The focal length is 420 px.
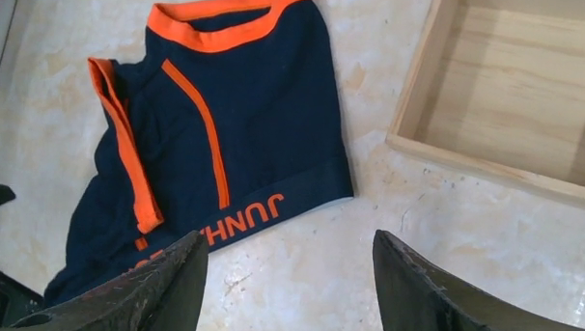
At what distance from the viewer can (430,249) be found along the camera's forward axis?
27.9 centimetres

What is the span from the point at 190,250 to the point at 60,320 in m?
0.053

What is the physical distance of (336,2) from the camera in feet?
1.093

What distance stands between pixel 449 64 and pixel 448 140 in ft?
0.173

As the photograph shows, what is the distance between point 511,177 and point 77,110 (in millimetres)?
416

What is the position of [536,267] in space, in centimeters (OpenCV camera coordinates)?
(15.1, 6.3, 25.1)

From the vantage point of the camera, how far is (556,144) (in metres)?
0.252

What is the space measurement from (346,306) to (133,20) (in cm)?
34.3

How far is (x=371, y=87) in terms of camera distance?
31.2 cm

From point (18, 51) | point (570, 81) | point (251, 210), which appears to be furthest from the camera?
point (18, 51)

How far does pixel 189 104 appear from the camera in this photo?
14.77 inches

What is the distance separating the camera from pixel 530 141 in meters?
0.259

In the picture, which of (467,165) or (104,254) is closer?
(467,165)

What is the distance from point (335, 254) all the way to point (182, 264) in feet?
0.676

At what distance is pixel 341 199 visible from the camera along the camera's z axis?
1.017 ft

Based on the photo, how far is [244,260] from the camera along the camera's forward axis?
1.110 ft

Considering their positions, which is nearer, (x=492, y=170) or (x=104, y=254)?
(x=492, y=170)

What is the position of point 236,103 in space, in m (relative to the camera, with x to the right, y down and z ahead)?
(-0.047, -0.052, 0.354)

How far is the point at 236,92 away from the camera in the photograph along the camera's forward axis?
355mm

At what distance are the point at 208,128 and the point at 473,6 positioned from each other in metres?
0.224

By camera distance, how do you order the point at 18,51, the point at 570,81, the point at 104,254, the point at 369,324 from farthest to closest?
the point at 18,51 → the point at 104,254 → the point at 369,324 → the point at 570,81

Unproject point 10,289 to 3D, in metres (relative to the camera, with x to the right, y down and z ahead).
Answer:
(-0.310, 0.137, 0.455)

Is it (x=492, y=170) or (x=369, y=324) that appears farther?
(x=369, y=324)
